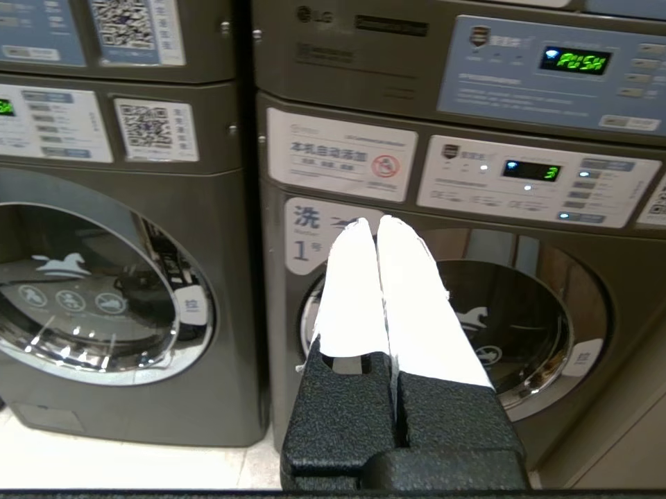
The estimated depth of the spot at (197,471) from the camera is 118 cm.
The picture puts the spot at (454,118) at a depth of 53 cm.
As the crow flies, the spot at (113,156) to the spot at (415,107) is 43 cm.
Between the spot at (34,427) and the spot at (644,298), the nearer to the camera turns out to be the spot at (644,298).
